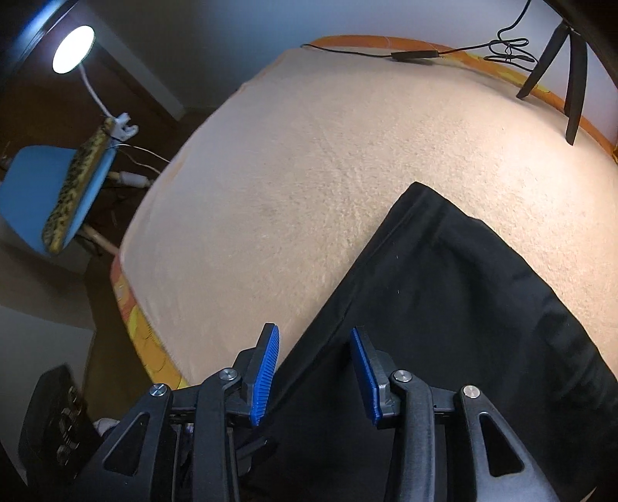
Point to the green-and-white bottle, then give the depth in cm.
Not in view.

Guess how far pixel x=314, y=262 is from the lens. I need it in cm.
18.1

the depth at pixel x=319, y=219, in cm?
19.2

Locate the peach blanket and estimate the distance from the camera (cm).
x=328, y=174, 20.6 cm

